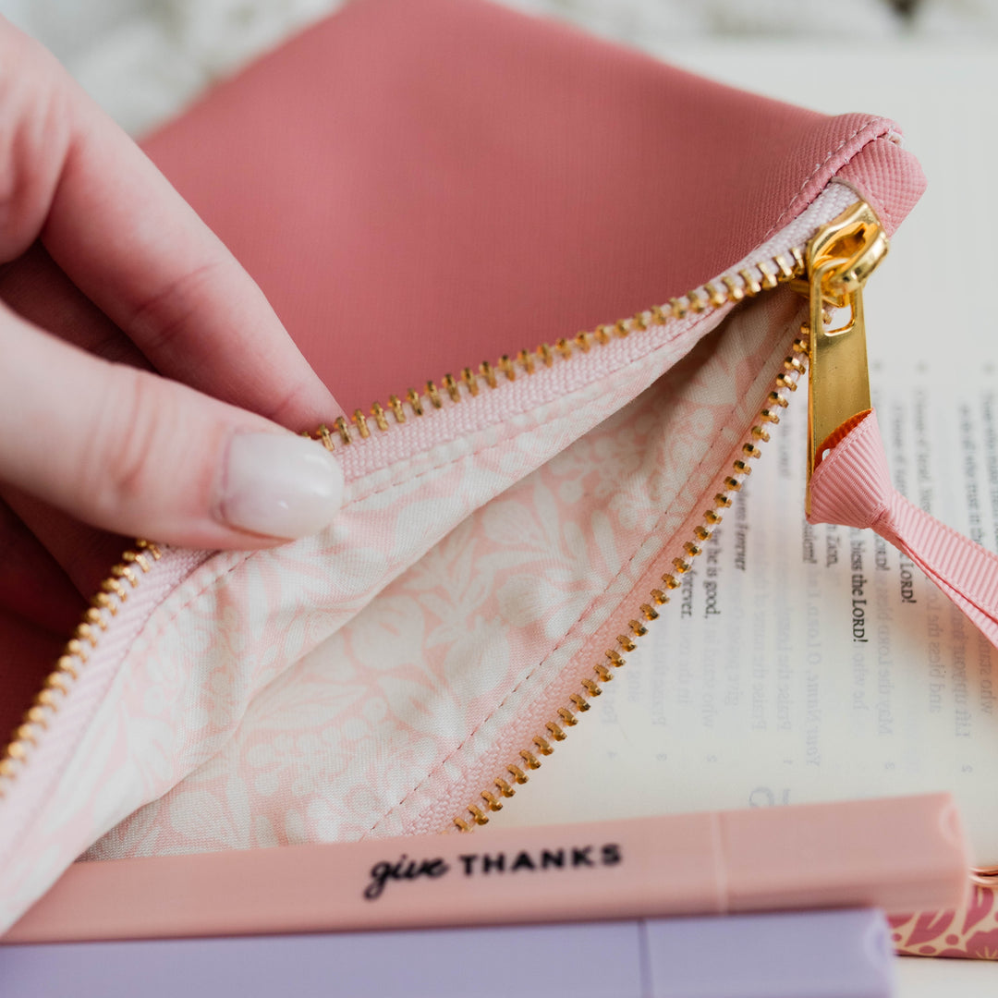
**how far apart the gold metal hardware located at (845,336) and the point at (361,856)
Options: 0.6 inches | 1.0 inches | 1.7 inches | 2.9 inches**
2.9 inches

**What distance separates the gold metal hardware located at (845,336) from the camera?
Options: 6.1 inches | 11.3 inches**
6.1 inches

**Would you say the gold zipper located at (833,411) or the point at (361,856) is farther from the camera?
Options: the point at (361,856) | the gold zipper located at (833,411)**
the gold zipper located at (833,411)

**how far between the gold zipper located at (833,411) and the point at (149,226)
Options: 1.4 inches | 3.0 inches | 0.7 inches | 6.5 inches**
3.0 inches

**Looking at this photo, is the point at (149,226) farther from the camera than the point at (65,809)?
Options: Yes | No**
Yes

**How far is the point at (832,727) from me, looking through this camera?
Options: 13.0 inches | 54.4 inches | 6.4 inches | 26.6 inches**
6.4 inches

